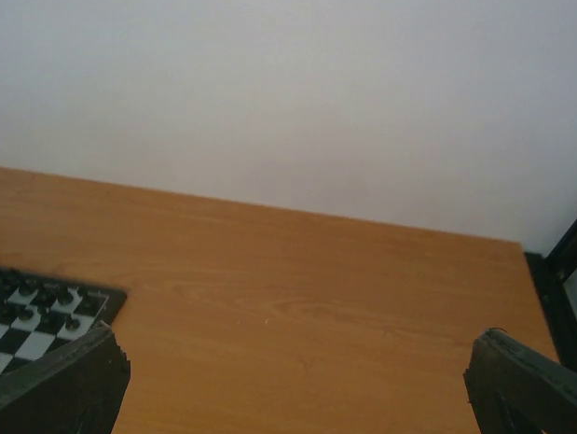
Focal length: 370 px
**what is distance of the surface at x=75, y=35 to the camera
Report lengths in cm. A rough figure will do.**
49

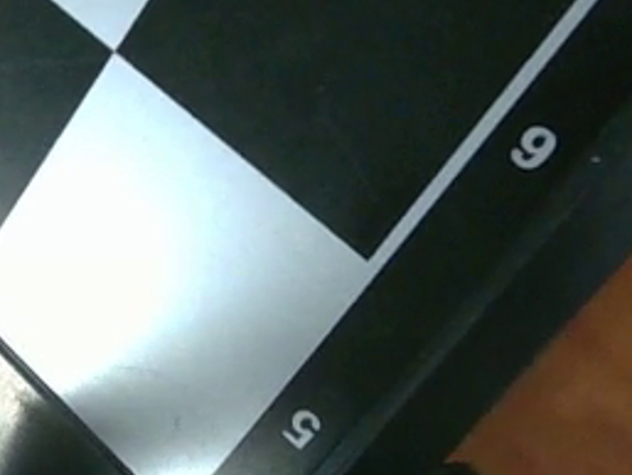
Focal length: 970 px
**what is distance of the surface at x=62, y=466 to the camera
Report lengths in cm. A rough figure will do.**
10

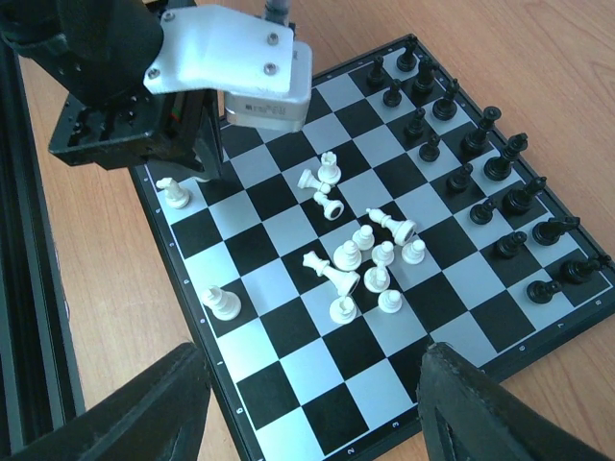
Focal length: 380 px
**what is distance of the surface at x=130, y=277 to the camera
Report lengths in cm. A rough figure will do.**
29

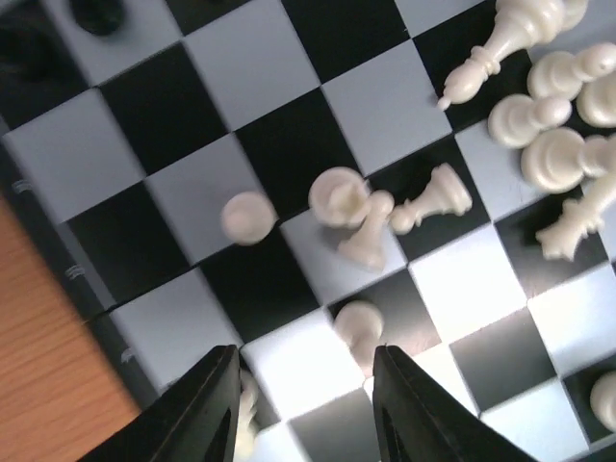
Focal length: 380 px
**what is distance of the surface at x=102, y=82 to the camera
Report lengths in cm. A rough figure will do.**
12

